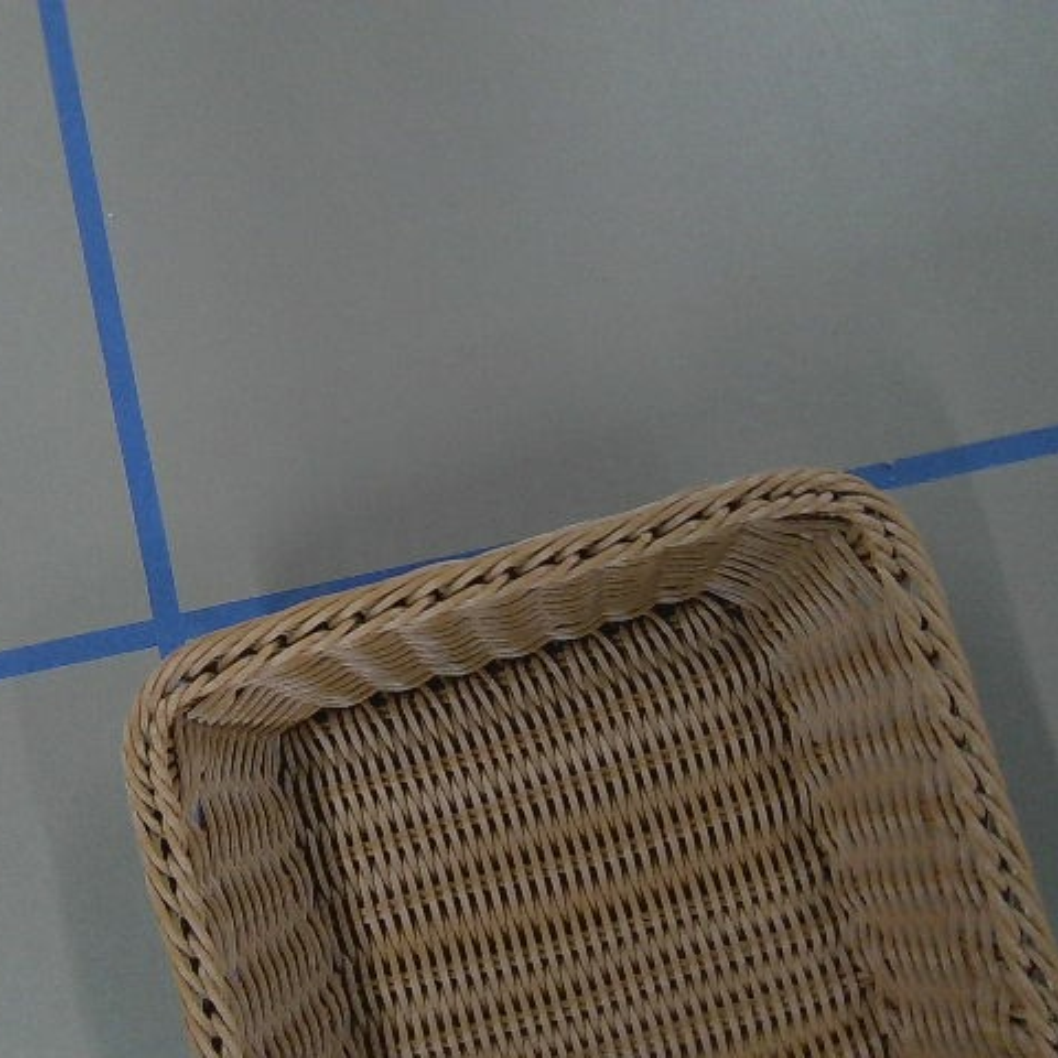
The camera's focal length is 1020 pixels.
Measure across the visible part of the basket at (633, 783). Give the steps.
Real size ≈ 24.5 cm
Edges: (177, 973), (988, 745)
Size in the image = √((988 − 177)² + (973 − 745)²) = 842 px
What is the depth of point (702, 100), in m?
0.392
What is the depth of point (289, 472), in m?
0.383
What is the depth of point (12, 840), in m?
0.374
